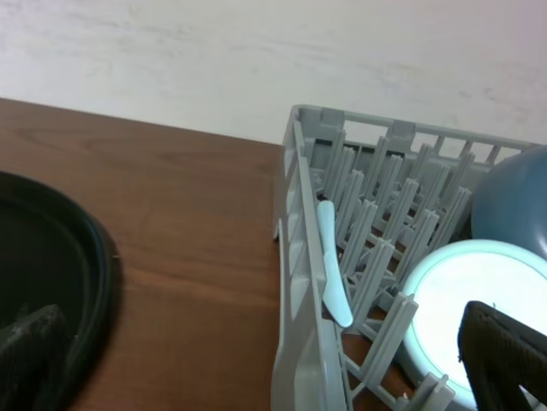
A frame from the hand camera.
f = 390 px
**Determine the left-right offset of the pebbled round black tray at (1, 251) from the fingertips. [centimeters]**
Left by 22.3 centimeters

